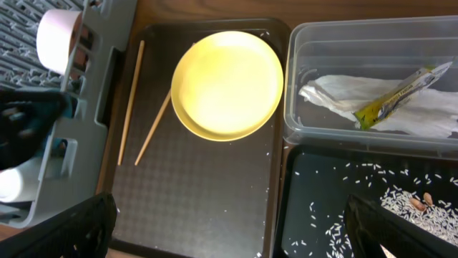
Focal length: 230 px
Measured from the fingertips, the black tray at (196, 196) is 28.9 cm away.
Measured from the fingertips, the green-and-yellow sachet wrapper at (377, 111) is 28.5 cm away.
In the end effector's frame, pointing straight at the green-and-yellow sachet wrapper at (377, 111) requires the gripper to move down.
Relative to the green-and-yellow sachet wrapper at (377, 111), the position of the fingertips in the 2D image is lower.
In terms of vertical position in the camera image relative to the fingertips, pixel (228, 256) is further down.
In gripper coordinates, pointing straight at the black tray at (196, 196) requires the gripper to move down.
